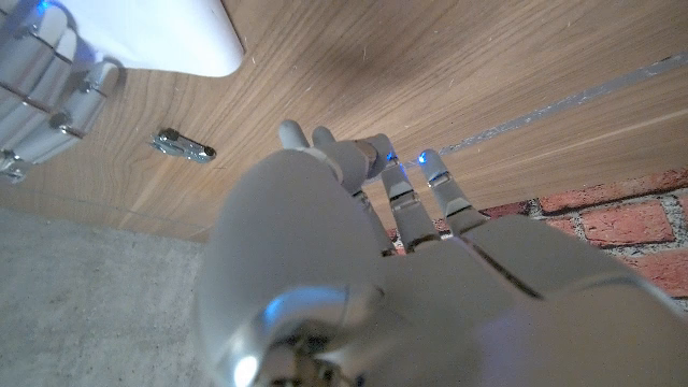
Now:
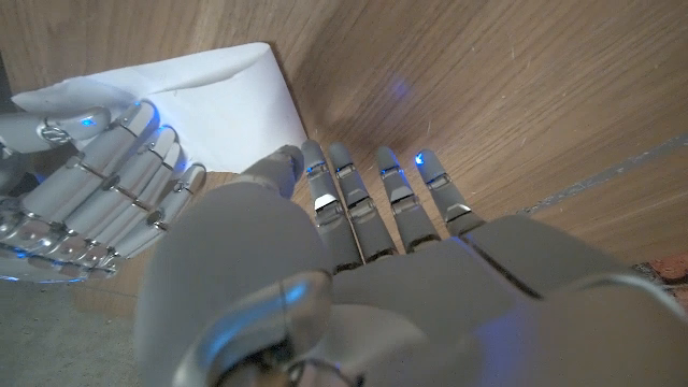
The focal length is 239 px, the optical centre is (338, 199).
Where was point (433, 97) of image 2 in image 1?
[367, 20]
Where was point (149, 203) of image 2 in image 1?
[48, 103]
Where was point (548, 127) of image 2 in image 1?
[474, 71]
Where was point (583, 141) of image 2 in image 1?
[501, 89]
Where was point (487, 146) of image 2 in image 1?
[419, 82]
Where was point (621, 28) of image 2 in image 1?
out of view
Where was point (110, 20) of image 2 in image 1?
out of view
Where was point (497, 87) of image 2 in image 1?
[429, 20]
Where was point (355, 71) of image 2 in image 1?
out of view
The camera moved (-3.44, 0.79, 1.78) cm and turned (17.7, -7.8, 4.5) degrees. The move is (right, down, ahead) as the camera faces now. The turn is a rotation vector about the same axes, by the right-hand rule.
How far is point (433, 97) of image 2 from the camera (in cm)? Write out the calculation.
Match in image 1: (367, 20)
Lens distortion: small, but non-square pixels can throw off triangulation
Estimated depth ≈ 19.0 cm
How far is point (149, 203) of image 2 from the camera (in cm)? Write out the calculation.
Match in image 1: (48, 103)
Lens distortion: small, but non-square pixels can throw off triangulation
Estimated depth ≈ 18.7 cm
